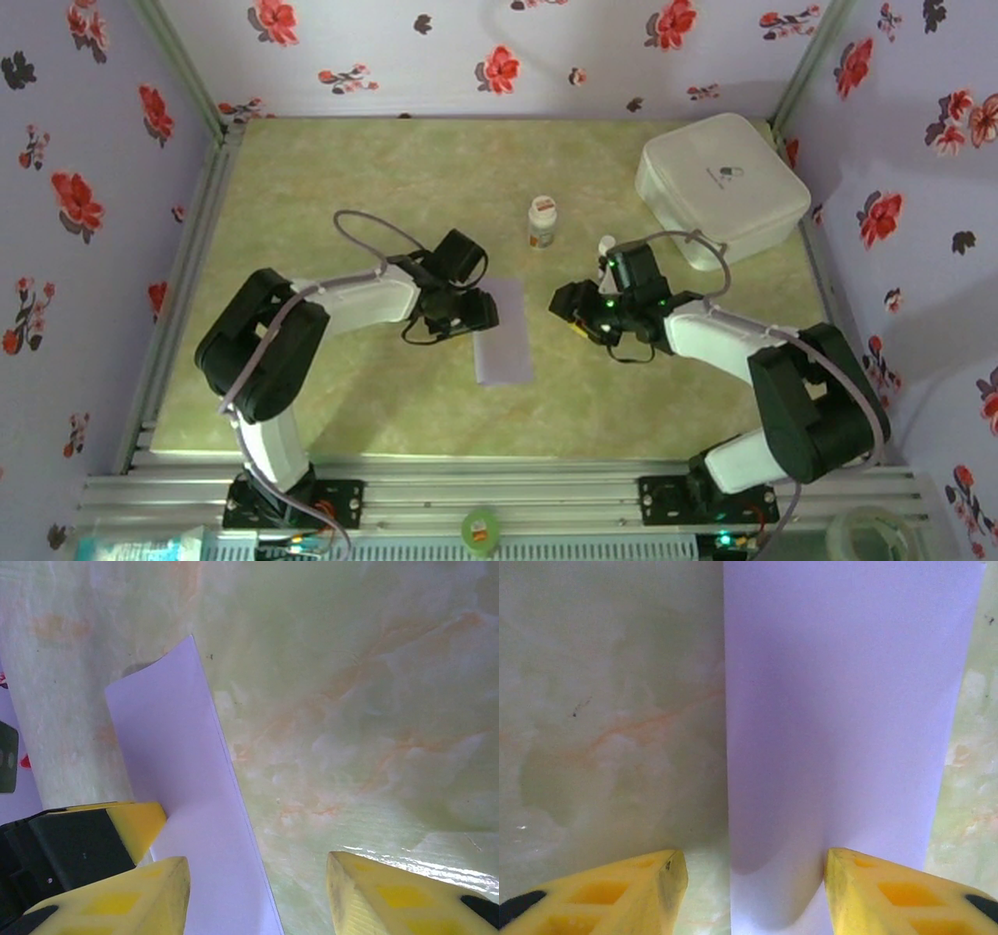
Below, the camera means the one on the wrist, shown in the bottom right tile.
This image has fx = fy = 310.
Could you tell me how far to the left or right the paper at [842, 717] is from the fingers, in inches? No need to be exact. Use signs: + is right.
1
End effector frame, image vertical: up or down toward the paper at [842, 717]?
up
